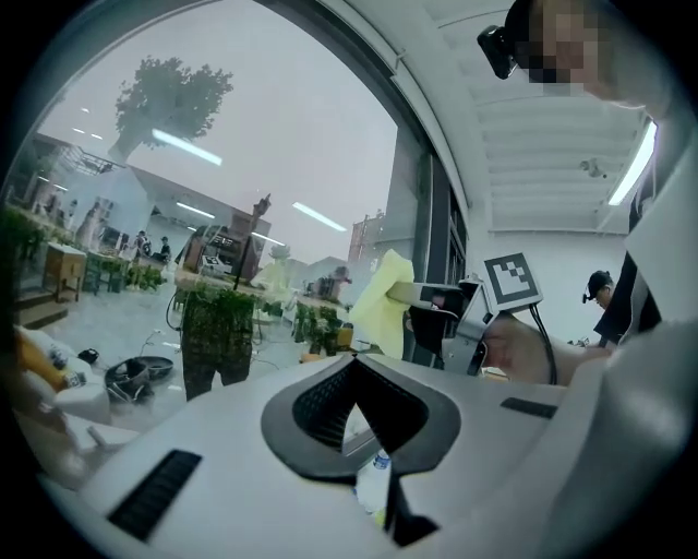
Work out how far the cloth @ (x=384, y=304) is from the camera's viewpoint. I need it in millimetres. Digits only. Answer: 226
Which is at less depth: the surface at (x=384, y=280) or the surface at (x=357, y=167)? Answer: surface at (x=384, y=280)
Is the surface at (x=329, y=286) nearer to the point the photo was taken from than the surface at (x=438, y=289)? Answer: No
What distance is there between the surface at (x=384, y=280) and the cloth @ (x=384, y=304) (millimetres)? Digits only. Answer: 34
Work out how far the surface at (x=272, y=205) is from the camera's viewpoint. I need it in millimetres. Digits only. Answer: 547
